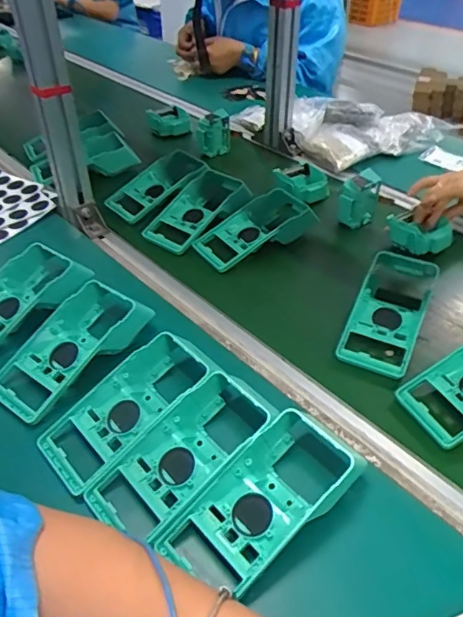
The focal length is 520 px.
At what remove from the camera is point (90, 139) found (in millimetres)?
1016

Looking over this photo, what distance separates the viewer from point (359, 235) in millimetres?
834

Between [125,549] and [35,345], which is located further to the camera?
[35,345]

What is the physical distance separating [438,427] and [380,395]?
70 millimetres

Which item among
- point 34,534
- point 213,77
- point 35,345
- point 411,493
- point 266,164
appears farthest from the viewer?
point 213,77

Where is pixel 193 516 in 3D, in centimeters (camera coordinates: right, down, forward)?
(-3.3, 17.8, 44.4)

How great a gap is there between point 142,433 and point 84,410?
2.96 inches

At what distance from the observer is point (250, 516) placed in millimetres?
446

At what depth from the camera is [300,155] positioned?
1043 millimetres

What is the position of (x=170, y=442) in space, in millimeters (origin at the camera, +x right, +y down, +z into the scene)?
(-59, 129, 499)

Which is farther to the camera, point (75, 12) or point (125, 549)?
point (75, 12)

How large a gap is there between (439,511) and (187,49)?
136.1 cm

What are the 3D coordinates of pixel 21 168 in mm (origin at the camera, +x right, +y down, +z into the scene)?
(-412, -275, 1013)

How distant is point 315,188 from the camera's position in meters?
0.886

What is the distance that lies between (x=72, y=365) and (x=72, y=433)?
8.2cm

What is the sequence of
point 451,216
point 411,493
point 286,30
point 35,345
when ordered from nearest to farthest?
point 411,493
point 35,345
point 451,216
point 286,30

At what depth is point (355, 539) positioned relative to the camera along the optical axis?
0.457m

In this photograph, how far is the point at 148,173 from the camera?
0.914 m

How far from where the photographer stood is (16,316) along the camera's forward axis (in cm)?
64.1

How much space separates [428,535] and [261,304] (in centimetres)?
45.9

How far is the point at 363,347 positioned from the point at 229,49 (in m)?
1.031

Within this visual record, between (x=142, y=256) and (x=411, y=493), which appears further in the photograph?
(x=142, y=256)

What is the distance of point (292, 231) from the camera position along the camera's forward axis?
776 mm
